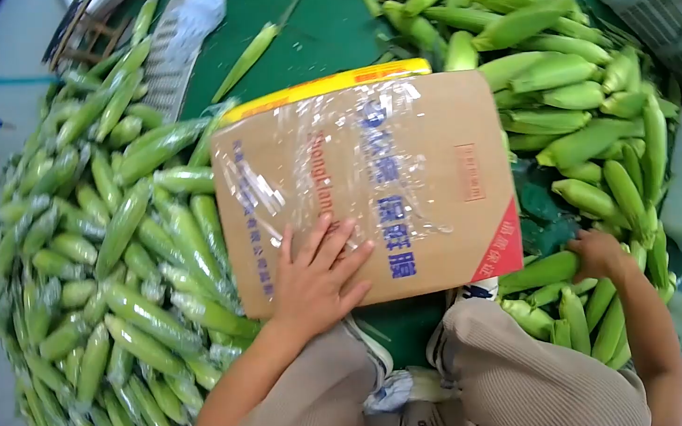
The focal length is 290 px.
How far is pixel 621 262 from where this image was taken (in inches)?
12.08

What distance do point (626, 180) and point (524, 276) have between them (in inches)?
12.29

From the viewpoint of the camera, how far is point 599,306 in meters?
0.42

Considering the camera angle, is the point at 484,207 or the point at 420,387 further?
the point at 420,387

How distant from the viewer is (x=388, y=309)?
1.953 feet

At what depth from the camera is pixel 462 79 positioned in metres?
0.35

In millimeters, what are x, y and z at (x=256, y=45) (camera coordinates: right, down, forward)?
(-210, -394, 579)

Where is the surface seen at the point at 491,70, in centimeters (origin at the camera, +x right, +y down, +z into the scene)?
(26.4, -26.9, 43.0)

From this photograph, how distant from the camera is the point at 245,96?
609 millimetres

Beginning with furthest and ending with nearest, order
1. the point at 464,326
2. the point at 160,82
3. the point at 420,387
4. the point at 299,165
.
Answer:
the point at 160,82, the point at 420,387, the point at 299,165, the point at 464,326

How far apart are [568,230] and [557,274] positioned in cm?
11.8

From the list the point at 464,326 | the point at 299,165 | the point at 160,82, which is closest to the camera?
the point at 464,326

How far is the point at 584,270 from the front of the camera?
0.40m

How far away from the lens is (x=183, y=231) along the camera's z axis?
1.661 ft

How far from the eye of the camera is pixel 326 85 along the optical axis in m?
0.50

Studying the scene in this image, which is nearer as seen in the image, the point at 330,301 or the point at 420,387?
the point at 330,301

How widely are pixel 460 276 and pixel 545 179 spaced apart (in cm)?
36.4

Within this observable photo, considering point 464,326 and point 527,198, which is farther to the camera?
point 527,198

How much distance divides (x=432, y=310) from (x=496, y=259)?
269mm

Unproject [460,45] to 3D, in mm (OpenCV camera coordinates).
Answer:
(215, -327, 451)

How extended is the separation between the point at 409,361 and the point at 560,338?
38.8 centimetres

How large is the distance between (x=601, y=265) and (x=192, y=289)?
78.3 centimetres

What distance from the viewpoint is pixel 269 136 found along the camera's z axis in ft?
1.31
